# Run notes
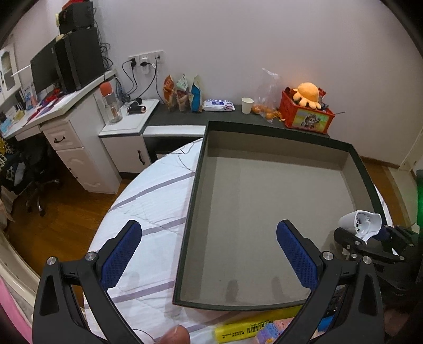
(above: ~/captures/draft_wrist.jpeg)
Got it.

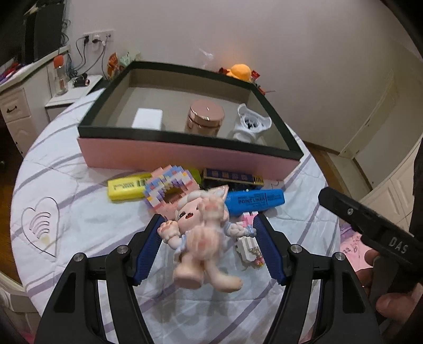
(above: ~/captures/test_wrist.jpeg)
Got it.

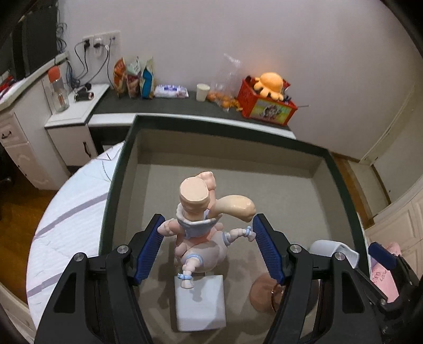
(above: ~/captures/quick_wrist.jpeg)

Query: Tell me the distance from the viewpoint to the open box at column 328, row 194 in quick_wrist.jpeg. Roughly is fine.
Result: 20 cm
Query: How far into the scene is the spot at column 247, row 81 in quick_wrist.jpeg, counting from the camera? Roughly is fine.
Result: 86 cm
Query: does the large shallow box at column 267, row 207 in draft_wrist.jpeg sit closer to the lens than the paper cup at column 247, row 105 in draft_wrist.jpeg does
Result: yes
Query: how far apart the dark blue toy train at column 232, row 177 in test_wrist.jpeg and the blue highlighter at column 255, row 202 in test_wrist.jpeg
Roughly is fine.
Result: 4 cm
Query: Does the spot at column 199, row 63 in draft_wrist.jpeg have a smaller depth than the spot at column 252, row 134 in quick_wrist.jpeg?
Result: no
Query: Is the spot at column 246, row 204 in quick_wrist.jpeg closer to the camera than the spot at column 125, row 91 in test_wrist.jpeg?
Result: yes
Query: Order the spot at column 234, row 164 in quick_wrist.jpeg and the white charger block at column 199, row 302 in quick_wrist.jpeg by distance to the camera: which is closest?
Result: the white charger block at column 199, row 302 in quick_wrist.jpeg
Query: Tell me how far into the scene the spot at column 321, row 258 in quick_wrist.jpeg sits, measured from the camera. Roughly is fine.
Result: 6 cm
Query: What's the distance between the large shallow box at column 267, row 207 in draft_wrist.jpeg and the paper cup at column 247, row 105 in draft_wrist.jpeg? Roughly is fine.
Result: 86 cm
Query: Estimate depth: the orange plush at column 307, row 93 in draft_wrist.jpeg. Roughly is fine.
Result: 74 cm
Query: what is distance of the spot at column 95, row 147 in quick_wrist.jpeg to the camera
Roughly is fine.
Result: 74 cm
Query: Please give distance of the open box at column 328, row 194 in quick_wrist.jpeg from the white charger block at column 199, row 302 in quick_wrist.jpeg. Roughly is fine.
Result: 23 cm
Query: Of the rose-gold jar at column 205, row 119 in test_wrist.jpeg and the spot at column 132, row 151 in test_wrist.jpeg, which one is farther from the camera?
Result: the rose-gold jar at column 205, row 119 in test_wrist.jpeg
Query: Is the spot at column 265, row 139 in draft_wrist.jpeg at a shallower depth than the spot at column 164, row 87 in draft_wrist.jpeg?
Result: yes
